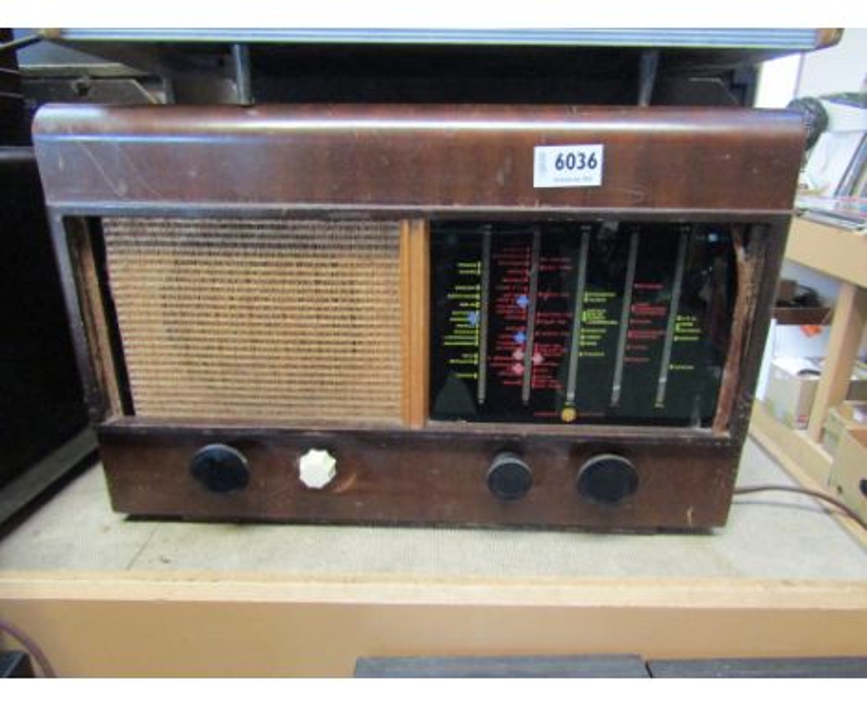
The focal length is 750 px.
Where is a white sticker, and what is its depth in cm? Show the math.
Position in the image: (567, 165)
Edges: (534, 167), (601, 164)
Size in the image = sqrt((601 - 534)**2 + (167 - 164)**2) = 67 px
Physical size ~ 4.4 cm
Distance = focal length * physical size / size in the image = 750 * 4.4 / 67 = 49.3 cm
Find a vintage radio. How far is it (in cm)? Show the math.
Position in the image: (419, 306)
Edges: (69, 301), (764, 312)
Size in the image = sqrt((764 - 69)**2 + (312 - 301)**2) = 695 px
Physical size ~ 49.8 cm
Distance = focal length * physical size / size in the image = 750 * 49.8 / 695 = 53.7 cm
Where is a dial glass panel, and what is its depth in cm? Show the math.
Position in the image: (578, 321)
Edges: (434, 328), (730, 317)
Size in the image = sqrt((730 - 434)**2 + (328 - 317)**2) = 296 px
Physical size ~ 21.4 cm
Distance = focal length * physical size / size in the image = 750 * 21.4 / 296 = 54.2 cm
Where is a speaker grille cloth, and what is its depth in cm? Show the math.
Position in the image: (260, 319)
Edges: (112, 293), (401, 338)
Size in the image = sqrt((401 - 112)**2 + (338 - 293)**2) = 292 px
Physical size ~ 21.2 cm
Distance = focal length * physical size / size in the image = 750 * 21.2 / 292 = 54.5 cm
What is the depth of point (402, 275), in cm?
52.4
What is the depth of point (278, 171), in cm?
50.1
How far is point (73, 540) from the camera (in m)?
0.578
